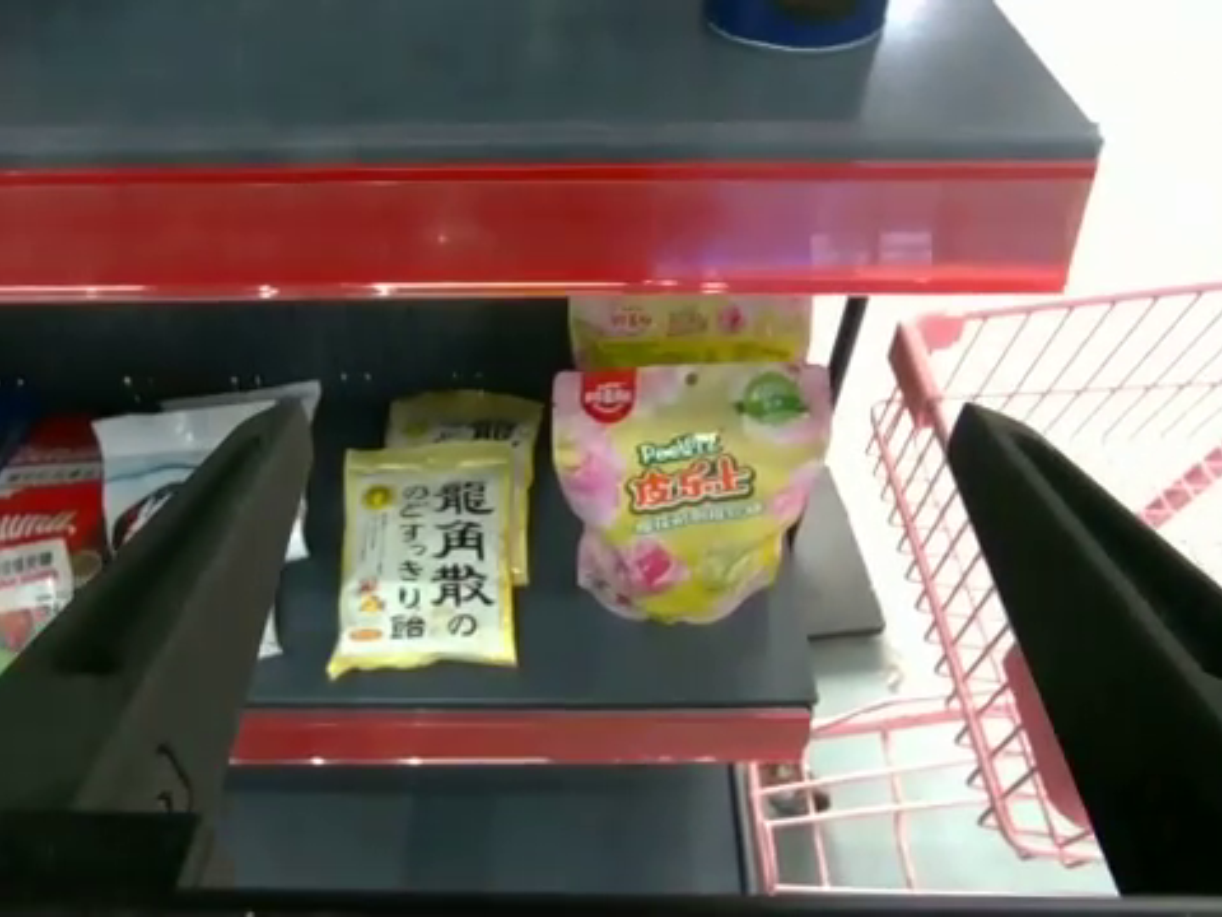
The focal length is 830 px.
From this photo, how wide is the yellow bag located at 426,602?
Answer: Somewhere near 12.6cm.
